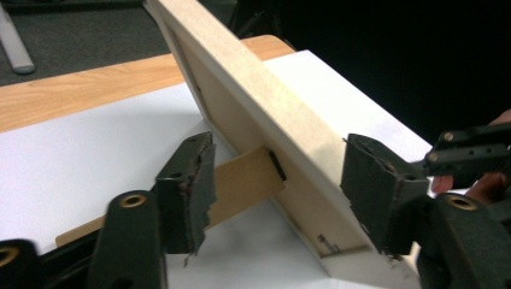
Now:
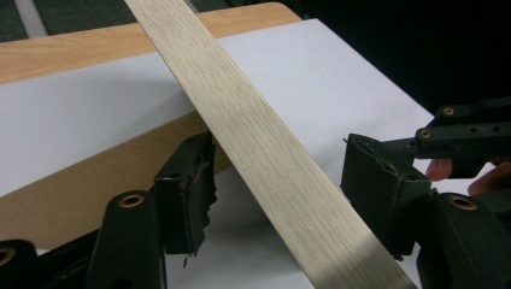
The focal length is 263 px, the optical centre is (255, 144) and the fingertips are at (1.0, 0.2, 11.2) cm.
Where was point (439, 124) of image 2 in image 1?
[441, 148]
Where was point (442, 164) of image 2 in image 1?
[445, 180]
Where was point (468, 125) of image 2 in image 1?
[466, 148]
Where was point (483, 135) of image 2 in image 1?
[479, 156]
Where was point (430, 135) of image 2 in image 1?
[437, 158]
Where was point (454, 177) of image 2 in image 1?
[454, 188]
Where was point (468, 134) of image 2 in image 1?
[467, 156]
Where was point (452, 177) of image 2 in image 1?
[452, 189]
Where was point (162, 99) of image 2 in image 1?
[182, 131]
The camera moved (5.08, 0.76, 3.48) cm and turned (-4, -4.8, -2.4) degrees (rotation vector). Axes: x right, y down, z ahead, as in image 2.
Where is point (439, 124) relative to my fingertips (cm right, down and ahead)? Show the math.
In image 1: (441, 148)
Lens distortion: small
With the camera's turn undone = (441, 148) rotated by (4, 4.8, 2.4) degrees = (476, 138)
Disparity in x = 476 − 439 = 37 px
Pixels from centre = 476 − 255 = 221 px
Depth = (focal length × move right − pixels from centre × move ahead) / disparity = (263 × 5.08 − 221 × 3.48) / 37 = (1336.04 − 769.08) / 37 = 566.96 / 37 = 15.3 cm
Right of the camera = (x − centre x) × depth / focal length = (439 − 255) × 15.3 / 263 = 10.7 cm
Down from the camera = (y − centre y) × depth / focal length = (124 − 144) × 15.3 / 263 = -1.2 cm
Offset = (right, down, depth) − fingertips = (10.7, -1.2, 15.3) − (1.0, 0.2, 11.2) = (9.7, -1.4, 4.1) cm
Between the fingers? no
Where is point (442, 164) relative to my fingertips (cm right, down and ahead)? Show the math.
In image 1: (445, 180)
Lens distortion: small
With the camera's turn undone = (445, 180) rotated by (4, 4.8, 2.4) degrees = (477, 172)
Disparity in x = 477 − 442 = 35 px
Pixels from centre = 477 − 255 = 222 px
Depth = (focal length × move right − pixels from centre × move ahead) / disparity = (263 × 5.08 − 222 × 3.48) / 35 = (1336.04 − 772.56) / 35 = 563.48 / 35 = 16.1 cm
Right of the camera ≈ 11.6 cm
Down from the camera ≈ 1.2 cm
Offset = (right, down, depth) − fingertips = (11.6, 1.2, 16.1) − (1.0, 0.2, 11.2) = (10.6, 1.0, 4.9) cm
Between the fingers? no
